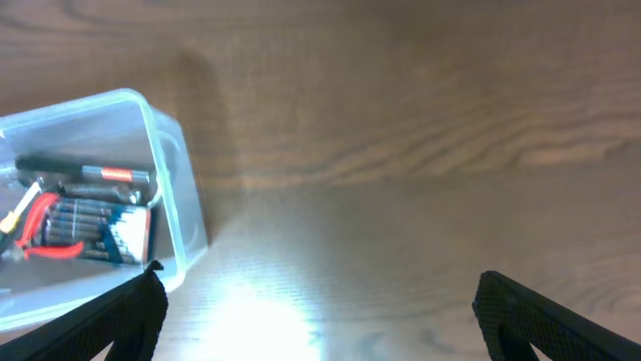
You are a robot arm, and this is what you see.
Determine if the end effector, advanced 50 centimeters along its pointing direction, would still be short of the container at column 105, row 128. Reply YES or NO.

NO

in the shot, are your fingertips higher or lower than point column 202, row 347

The fingertips are higher in the shot.

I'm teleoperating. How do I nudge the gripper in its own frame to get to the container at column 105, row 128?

Measured from the fingertips in gripper coordinates, the container at column 105, row 128 lies 10.1 inches left, 1.4 inches down and 12.0 inches forward.

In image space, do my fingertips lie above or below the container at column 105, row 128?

The fingertips appear below the container at column 105, row 128 in the photo.

